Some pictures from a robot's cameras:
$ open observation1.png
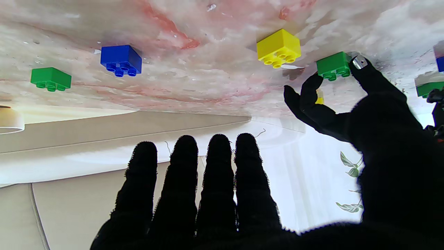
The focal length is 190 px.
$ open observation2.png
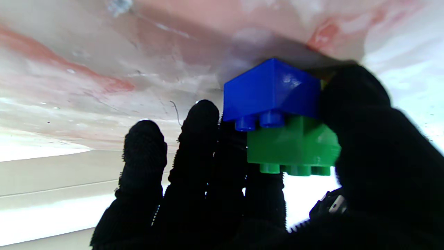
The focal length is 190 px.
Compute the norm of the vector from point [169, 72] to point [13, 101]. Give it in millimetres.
117
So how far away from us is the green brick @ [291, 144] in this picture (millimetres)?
75
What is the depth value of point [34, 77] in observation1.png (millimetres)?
247
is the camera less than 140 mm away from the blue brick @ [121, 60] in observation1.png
nope
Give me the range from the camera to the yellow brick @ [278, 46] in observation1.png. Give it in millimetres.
182
